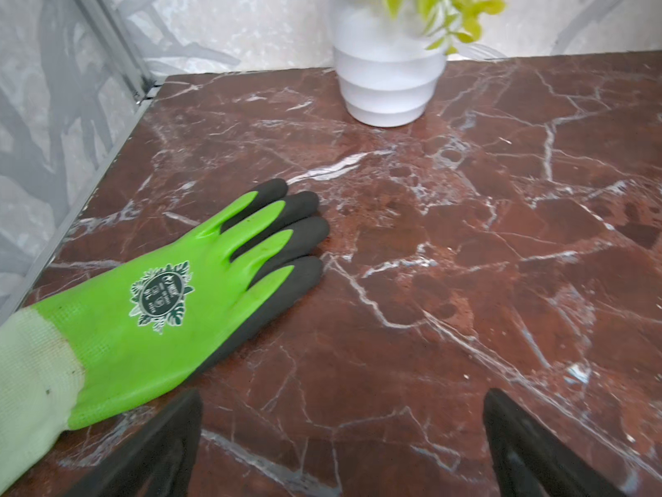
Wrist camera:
<question>Please find the distance between the green glove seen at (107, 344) and the gripper's fingertips. Report lengths in inches.</question>
<answer>Approximately 6.2 in.</answer>
